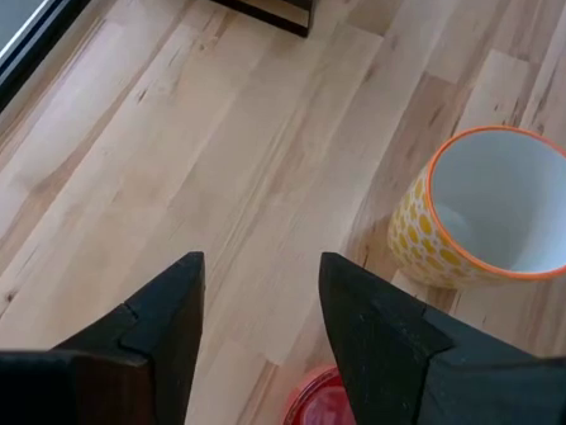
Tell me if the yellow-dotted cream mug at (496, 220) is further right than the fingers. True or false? true
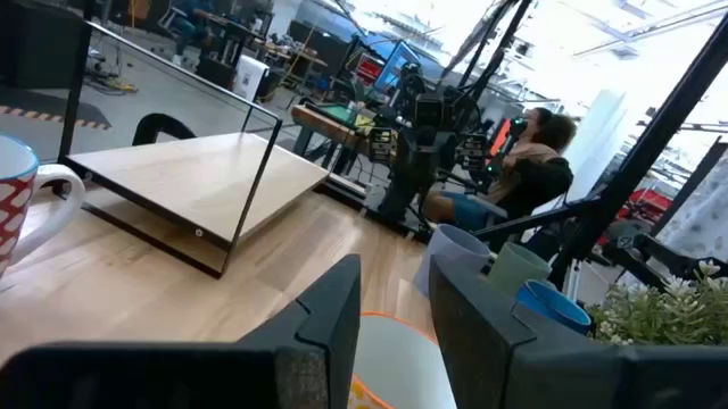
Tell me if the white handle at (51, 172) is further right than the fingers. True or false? false
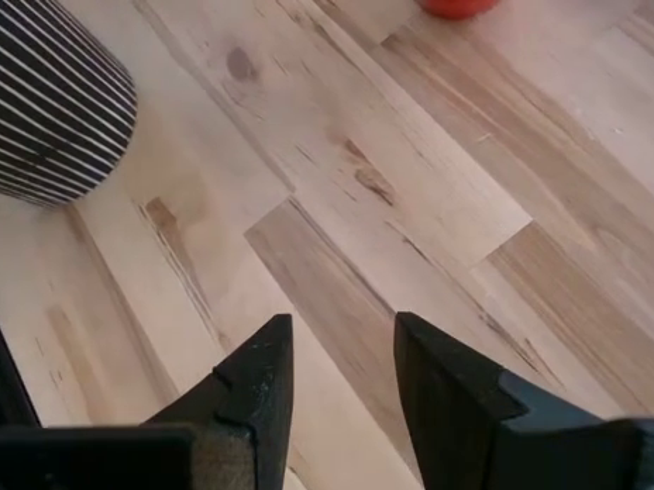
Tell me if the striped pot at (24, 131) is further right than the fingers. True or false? false
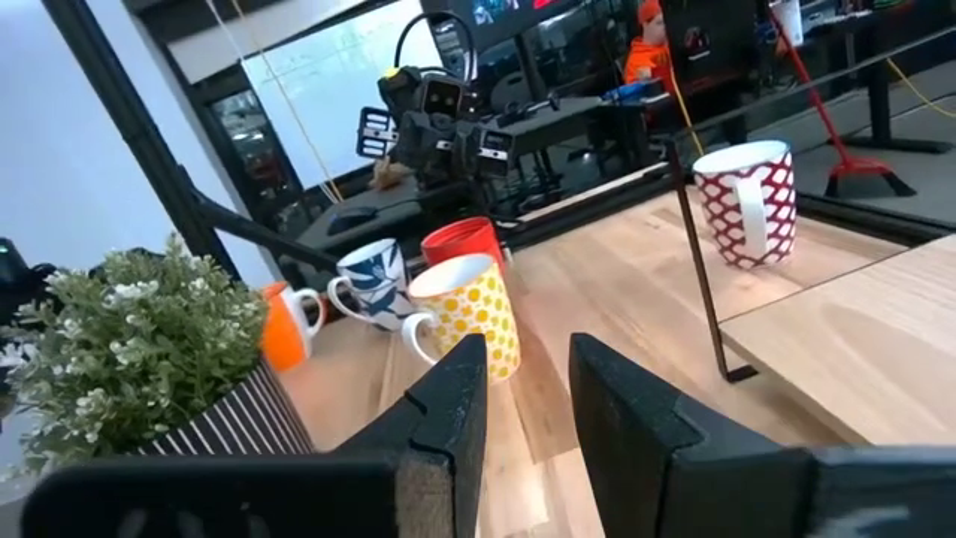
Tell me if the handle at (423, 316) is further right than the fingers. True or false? false
